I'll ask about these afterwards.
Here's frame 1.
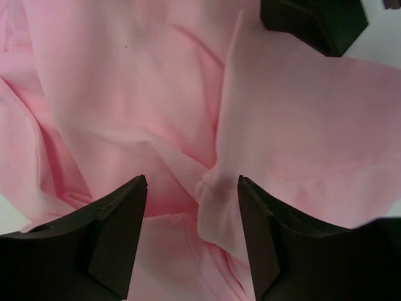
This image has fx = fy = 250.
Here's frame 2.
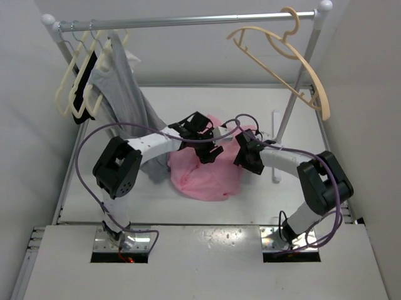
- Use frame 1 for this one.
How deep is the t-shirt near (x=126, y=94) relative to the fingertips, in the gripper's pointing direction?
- 72 millimeters.
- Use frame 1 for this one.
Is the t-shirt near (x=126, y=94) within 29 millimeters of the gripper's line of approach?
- No.
